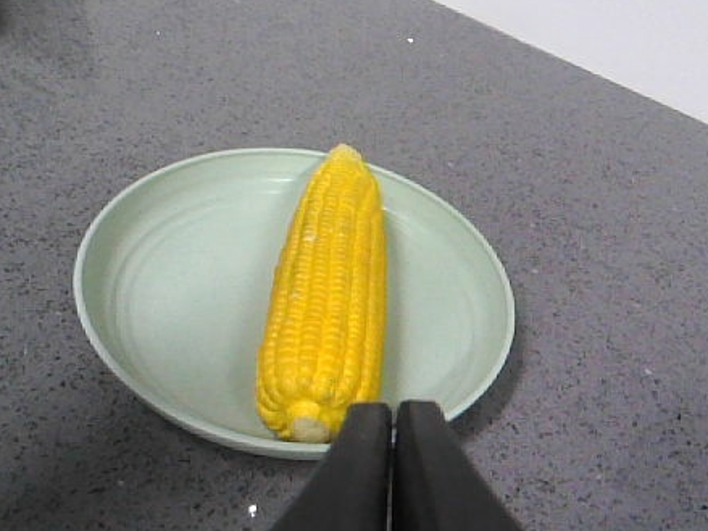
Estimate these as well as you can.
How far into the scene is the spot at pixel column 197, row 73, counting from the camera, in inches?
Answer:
It's 19.7 in away.
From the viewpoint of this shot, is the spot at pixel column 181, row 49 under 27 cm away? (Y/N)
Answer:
N
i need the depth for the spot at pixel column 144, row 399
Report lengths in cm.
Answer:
Depth: 29.7 cm.
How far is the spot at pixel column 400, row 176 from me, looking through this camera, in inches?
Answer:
Close to 16.5 in.
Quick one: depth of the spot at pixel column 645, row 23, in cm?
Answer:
59.0 cm or so.
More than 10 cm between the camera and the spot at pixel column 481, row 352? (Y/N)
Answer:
Y
